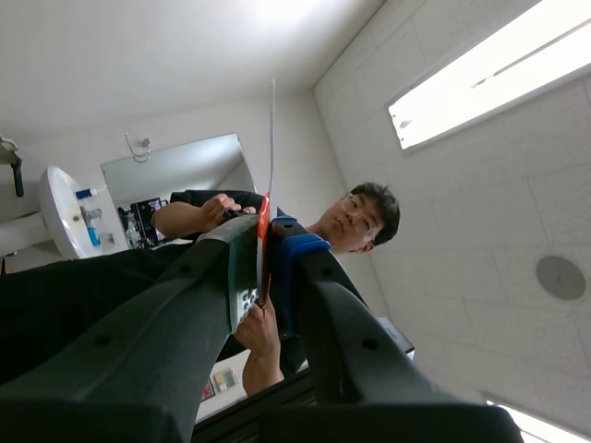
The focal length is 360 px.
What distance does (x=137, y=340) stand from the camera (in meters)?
0.063

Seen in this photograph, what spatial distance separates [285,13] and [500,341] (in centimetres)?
190.7

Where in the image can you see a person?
(199, 196)

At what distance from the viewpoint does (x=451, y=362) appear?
2.205 metres

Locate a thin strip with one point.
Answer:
(272, 138)

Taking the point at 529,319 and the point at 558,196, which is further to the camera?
the point at 529,319

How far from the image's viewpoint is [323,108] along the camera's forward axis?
263.9cm

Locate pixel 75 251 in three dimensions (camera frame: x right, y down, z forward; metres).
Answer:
(-1.159, 0.165, 1.833)

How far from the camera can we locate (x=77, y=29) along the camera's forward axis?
1.345 metres

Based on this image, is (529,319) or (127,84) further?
(127,84)

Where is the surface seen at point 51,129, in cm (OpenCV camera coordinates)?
(-143.6, -51.6, 204.8)

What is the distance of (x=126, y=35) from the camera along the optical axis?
4.830 ft

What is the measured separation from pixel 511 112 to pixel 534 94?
11.6cm

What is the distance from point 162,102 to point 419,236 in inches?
68.21

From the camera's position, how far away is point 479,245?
1733 millimetres

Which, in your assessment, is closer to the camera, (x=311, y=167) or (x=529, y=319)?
(x=529, y=319)

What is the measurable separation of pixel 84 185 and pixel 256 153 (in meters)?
1.105

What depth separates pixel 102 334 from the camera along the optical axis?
0.064 metres

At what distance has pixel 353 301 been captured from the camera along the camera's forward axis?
0.256 ft
